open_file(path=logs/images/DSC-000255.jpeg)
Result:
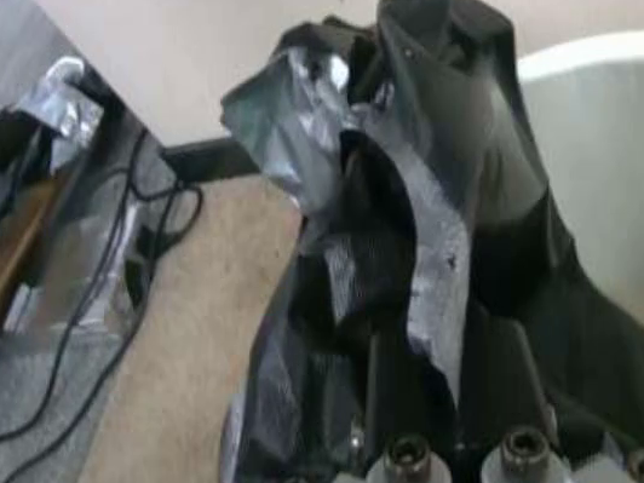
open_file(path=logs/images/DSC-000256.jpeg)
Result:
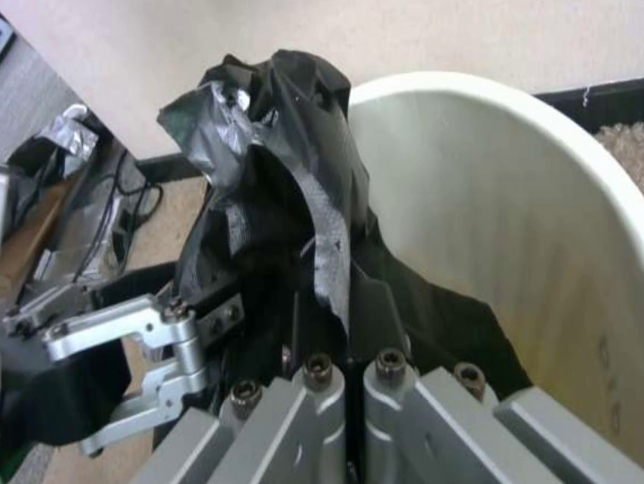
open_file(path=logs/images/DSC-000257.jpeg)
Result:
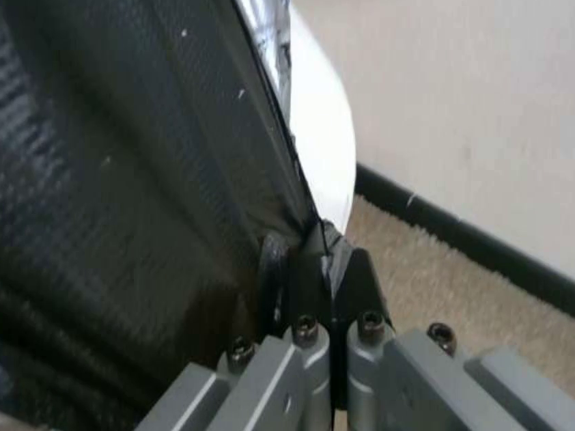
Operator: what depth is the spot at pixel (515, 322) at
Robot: 51.1 cm
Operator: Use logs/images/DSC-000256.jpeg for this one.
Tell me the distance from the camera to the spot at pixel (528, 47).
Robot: 44.0 cm
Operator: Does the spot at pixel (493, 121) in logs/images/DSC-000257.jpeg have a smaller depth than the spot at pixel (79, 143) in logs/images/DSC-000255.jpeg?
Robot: yes
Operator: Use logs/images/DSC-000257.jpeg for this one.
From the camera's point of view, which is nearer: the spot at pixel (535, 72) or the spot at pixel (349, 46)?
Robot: the spot at pixel (535, 72)
